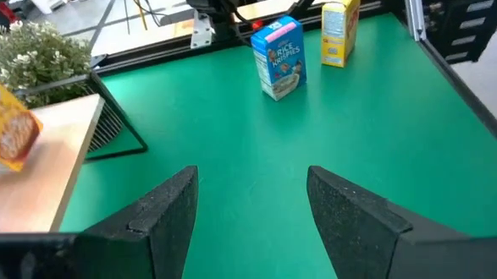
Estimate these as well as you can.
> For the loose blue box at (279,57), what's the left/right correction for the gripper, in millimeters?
70mm to the right
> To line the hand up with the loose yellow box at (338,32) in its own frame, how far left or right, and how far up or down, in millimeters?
171mm to the right and 52mm up
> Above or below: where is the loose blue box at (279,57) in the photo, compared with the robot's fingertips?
above
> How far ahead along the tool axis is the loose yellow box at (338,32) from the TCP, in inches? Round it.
approx. 15in
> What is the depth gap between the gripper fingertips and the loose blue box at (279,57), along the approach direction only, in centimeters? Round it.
approx. 35cm
